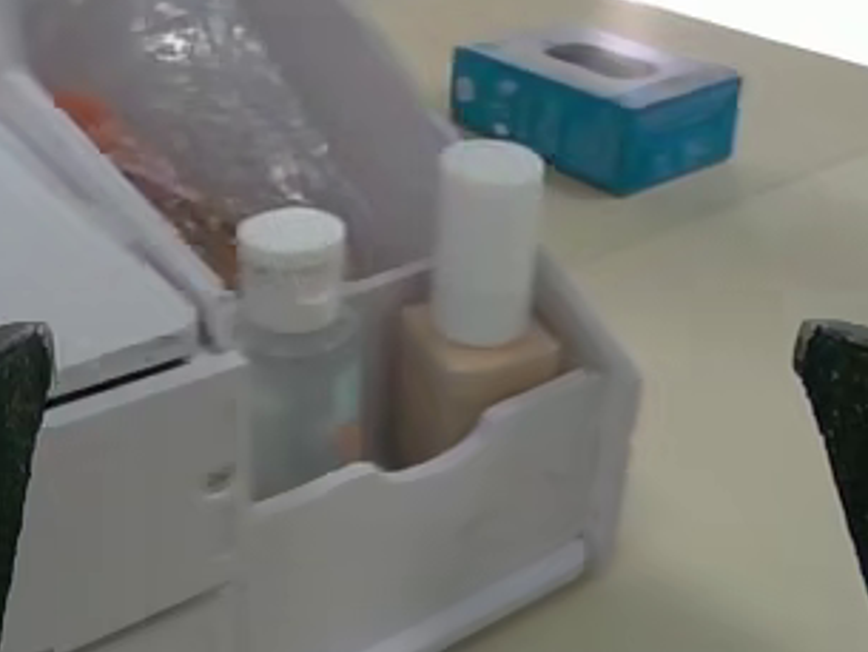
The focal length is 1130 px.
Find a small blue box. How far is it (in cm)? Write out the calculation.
Pixel: (596, 103)
Opposite edges: (449, 66), (733, 149)
Apparent size = sqrt((733 - 449)**2 + (149 - 66)**2) = 296 px
Physical size ~ 14.9 cm
Depth = focal length * physical size / apparent size = 1130 * 14.9 / 296 = 56.9 cm
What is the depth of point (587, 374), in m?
0.28
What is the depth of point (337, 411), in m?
0.25
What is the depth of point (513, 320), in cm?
27.3
